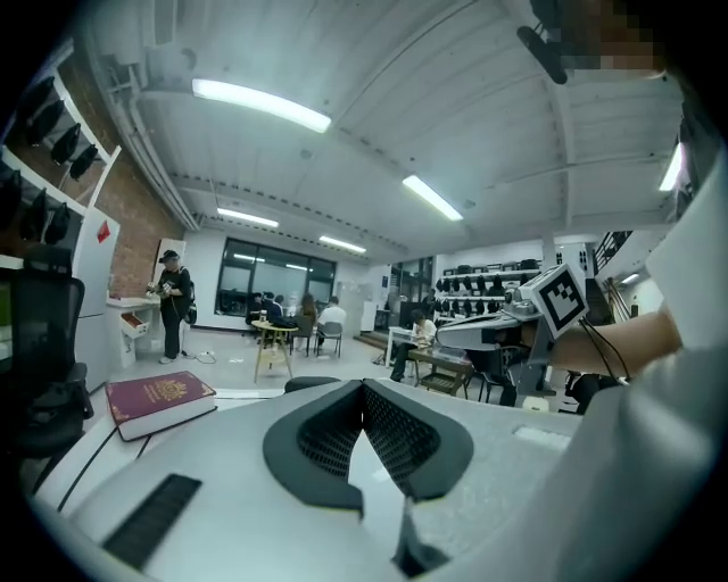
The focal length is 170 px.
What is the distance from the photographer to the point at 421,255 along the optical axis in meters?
4.725

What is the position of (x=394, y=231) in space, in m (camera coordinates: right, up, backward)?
(0.726, 1.426, -3.898)

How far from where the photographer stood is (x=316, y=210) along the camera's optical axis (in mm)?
3300

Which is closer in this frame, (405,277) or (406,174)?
(406,174)

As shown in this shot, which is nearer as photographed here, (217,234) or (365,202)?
(365,202)

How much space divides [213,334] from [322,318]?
2859 mm

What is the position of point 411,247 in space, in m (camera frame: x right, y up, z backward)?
(1.372, 1.272, -4.745)

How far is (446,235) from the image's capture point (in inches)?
143.01

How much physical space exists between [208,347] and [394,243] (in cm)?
490.2

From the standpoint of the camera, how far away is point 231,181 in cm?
223.8

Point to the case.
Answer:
(309, 383)

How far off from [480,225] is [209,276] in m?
6.534

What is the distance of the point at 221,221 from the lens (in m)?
3.682

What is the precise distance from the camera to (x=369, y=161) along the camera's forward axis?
5.690ft

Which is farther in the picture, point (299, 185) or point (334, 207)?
point (334, 207)

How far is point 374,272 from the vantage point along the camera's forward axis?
602.4 cm

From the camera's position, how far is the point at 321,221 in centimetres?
342.8

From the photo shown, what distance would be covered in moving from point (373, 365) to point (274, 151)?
3853 millimetres
